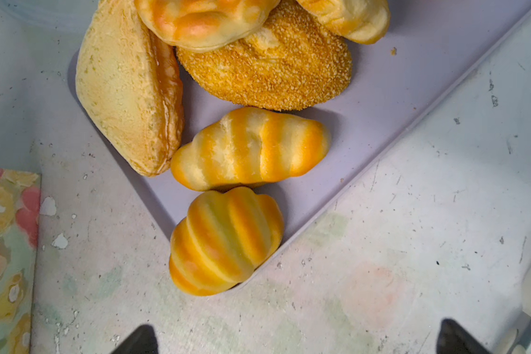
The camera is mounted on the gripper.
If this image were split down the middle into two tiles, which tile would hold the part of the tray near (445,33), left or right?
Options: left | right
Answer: right
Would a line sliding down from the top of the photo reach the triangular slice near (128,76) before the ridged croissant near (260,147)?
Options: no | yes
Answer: yes
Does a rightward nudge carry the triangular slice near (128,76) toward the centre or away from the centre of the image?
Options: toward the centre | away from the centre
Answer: toward the centre
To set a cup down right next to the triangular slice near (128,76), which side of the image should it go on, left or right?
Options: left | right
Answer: left
